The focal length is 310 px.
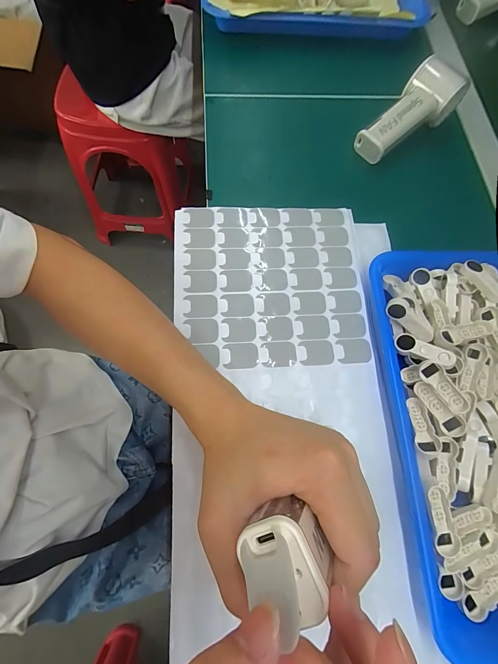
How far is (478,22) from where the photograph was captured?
0.541 metres

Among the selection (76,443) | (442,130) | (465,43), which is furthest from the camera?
(465,43)

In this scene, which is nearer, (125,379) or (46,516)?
(46,516)

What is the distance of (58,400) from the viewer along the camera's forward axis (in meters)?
0.384

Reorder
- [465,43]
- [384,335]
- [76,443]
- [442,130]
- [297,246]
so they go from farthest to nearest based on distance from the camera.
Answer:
1. [465,43]
2. [442,130]
3. [76,443]
4. [297,246]
5. [384,335]

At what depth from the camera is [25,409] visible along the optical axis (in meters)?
0.330

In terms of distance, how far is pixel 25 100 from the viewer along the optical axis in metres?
1.015

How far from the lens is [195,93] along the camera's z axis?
0.737m

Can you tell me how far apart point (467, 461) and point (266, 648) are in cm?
23.9

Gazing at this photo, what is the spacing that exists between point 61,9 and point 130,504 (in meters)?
0.914

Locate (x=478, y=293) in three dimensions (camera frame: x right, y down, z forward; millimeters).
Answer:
(224, -37, 307)

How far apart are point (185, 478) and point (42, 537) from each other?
0.204 meters

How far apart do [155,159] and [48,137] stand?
0.671 m

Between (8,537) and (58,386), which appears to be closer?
(8,537)

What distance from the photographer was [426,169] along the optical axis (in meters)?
0.501

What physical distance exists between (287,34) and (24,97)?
99.6 centimetres

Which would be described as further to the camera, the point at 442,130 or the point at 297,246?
the point at 442,130

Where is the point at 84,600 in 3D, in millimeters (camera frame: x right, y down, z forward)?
(-188, 307, 358)

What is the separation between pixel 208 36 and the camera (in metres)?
0.458

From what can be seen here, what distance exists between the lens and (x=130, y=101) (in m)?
0.693

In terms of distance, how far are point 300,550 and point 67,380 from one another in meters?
0.390

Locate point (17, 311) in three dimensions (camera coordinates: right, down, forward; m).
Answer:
(-0.726, -0.065, 0.984)

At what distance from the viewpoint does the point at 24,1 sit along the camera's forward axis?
104.0 centimetres
